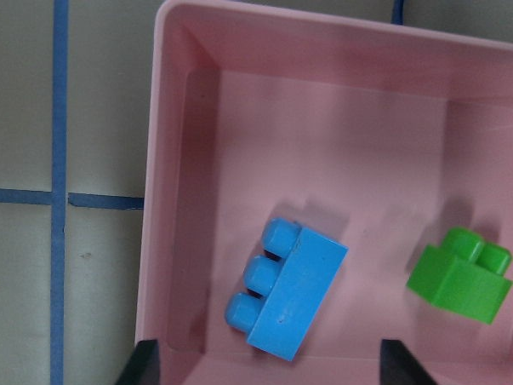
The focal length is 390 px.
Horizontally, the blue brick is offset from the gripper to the right.
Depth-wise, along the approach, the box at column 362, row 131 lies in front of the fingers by 16 cm.
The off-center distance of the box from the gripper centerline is 8 cm right.
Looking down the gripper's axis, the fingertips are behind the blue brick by 12 cm.
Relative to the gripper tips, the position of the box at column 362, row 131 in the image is higher.
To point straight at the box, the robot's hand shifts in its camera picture up.
